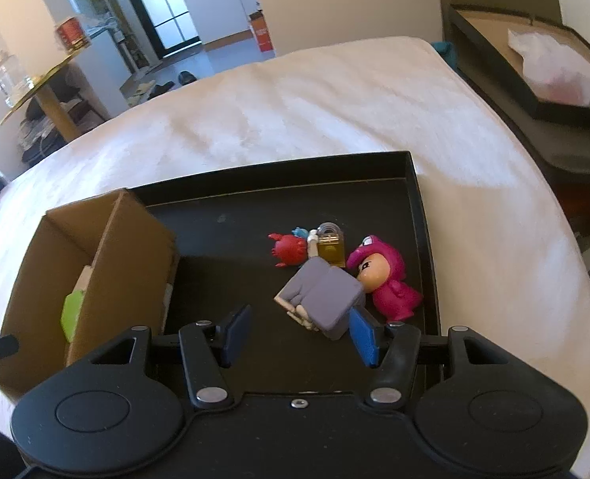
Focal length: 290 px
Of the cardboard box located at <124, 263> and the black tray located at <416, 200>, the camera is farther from the black tray.
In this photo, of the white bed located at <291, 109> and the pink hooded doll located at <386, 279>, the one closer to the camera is the pink hooded doll.
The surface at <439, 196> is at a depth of 10.1 inches.
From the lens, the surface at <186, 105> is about 21.1 inches away.
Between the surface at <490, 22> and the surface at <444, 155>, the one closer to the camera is the surface at <444, 155>.
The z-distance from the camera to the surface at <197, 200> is 13.0 inches.
